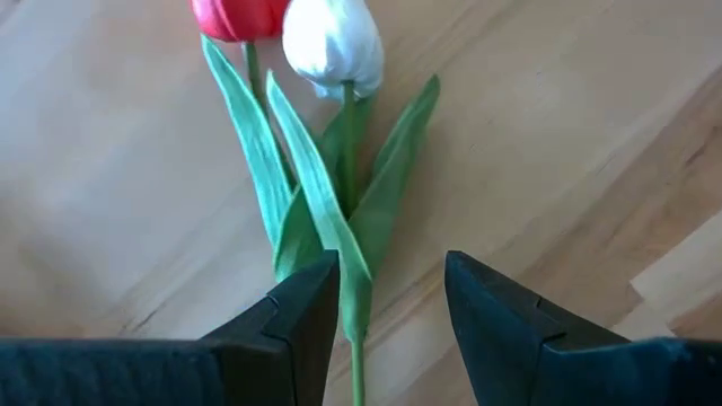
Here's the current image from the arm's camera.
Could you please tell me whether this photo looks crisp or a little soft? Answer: The photo looks a little soft, with fine details slightly blurred.
lateral/vertical alignment correction for the white tulip at column 333, row 42
[centimetres] Number only. Count right and down as positive. Answer: (-1.9, -6.4)
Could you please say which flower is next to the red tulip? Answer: A white tulip is next to the red tulip.
How far is the red tulip at column 239, row 17 beyond where the jaws currently end, along the gripper axis? [centimetres] Number only. Answer: 2.9
The red tulip at column 239, row 17, relative to the gripper: left side or right side? Answer: left
In the direction the gripper is pointing, how far off is the white tulip at column 333, row 42? [centimetres] Number only. Answer: 1.6
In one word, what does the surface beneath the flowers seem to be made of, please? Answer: Wood
